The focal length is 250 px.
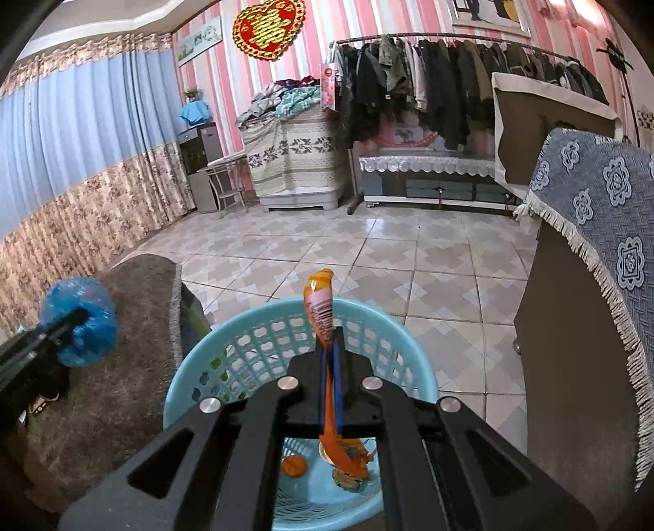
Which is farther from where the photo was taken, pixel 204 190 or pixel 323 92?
pixel 204 190

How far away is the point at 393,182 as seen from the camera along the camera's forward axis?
1.767 metres

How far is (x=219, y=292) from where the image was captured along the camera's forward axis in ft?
4.107

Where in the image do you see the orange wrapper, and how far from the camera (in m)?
(321, 302), 0.116 m

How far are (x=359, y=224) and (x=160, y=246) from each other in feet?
6.187

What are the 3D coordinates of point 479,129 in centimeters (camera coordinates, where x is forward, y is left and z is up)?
(147.1, -117.4, 107.5)

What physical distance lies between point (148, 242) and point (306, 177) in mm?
1885

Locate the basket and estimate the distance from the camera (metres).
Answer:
[196, 376], 0.227 metres

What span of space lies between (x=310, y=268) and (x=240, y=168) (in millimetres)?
1723

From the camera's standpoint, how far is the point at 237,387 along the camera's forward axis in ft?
0.927

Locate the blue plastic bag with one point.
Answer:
(84, 323)

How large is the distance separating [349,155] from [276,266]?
1.171 metres

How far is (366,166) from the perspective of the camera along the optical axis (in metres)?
1.757

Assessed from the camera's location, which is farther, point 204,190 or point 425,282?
point 204,190

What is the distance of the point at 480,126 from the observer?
4.748ft

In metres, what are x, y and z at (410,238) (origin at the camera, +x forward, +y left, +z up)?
(1.428, -0.484, 0.172)

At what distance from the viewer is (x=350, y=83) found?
131.6cm

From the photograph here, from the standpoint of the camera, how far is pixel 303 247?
4.984 feet

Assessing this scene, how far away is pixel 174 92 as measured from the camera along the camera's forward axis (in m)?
2.086

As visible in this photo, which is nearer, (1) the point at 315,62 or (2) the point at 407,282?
(2) the point at 407,282
